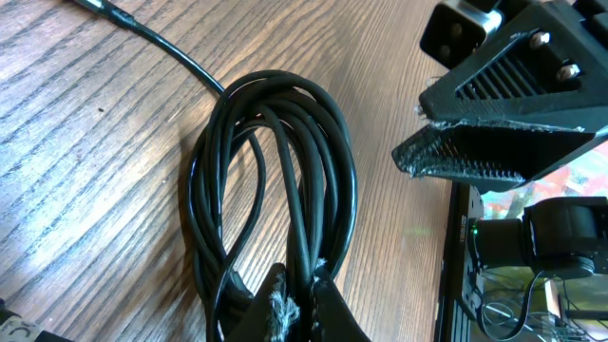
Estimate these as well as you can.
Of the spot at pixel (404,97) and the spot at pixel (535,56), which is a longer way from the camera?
The spot at pixel (404,97) is further.

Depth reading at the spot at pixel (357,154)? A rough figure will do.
I'd say 30 centimetres.

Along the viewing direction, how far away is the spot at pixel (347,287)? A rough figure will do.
Maybe 25 centimetres.

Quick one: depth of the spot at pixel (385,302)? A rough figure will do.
Close to 29 centimetres.

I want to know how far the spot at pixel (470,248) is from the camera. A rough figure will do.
Roughly 41 centimetres.

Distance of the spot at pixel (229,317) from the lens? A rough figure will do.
About 14 centimetres.

